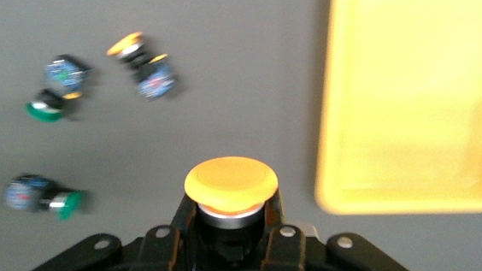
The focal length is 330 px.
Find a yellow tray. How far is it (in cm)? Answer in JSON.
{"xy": [419, 137], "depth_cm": 44.6}
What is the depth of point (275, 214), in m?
0.134
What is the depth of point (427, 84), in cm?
42.6
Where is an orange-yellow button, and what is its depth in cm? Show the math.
Location: (226, 184)
Edges: (185, 185), (277, 185)
Apparent size = 277 - 185 = 92 px
Real size ~ 3.9 cm
Distance = focal length * real size / apparent size = 330 * 3.9 / 92 = 14.0 cm
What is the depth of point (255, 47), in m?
0.407
